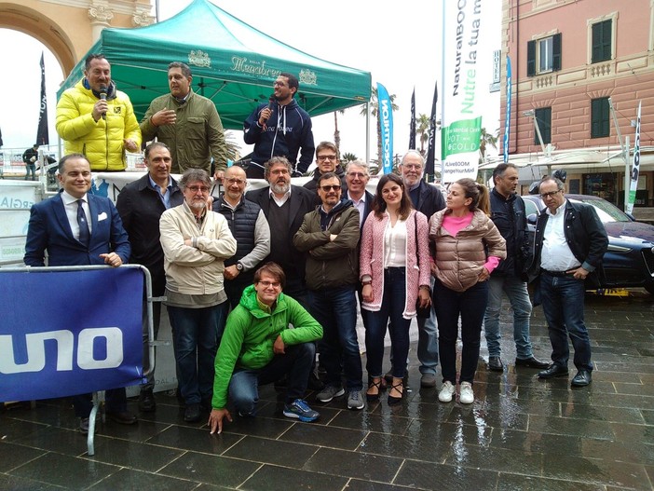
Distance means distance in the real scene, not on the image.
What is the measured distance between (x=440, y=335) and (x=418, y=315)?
24 centimetres

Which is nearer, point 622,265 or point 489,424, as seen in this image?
point 489,424

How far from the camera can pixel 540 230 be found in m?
4.75

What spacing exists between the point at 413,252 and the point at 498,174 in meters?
1.38

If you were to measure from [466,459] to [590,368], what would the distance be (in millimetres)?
2014

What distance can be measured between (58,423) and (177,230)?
5.58 feet

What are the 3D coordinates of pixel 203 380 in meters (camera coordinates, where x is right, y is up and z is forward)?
(-0.94, -1.02, 3.99)

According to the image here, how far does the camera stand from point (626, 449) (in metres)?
3.28

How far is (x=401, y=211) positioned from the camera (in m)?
4.18

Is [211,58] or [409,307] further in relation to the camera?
[211,58]

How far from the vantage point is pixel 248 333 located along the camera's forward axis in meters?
3.82

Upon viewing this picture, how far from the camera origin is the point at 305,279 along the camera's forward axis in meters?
4.27

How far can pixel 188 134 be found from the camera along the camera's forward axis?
488cm

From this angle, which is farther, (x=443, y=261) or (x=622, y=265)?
(x=622, y=265)

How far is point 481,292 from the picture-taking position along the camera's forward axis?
417 centimetres

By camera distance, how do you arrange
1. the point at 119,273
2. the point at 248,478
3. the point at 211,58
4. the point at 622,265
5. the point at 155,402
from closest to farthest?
the point at 248,478
the point at 119,273
the point at 155,402
the point at 211,58
the point at 622,265

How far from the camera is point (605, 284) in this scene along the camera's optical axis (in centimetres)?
465

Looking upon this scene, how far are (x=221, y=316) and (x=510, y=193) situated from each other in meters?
2.85

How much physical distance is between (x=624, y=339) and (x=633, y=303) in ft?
8.57

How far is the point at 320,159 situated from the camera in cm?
450

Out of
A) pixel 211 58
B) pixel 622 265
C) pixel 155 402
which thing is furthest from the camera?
pixel 622 265

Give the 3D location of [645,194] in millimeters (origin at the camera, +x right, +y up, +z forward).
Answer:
(12089, 1947, 20031)

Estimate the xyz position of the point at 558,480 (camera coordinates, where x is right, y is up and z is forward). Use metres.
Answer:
(1.27, -1.29, 2.90)
